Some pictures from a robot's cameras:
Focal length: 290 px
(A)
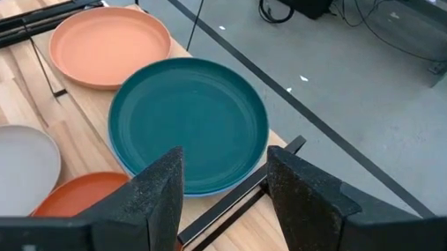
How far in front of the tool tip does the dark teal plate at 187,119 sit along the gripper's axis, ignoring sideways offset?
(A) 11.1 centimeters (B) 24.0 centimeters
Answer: B
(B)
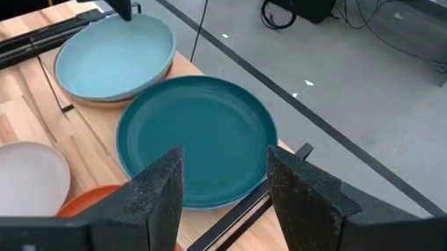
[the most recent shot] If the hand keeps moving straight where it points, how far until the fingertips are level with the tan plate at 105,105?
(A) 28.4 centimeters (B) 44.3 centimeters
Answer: A
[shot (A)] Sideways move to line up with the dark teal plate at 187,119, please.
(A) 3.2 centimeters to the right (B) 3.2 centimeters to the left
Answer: B
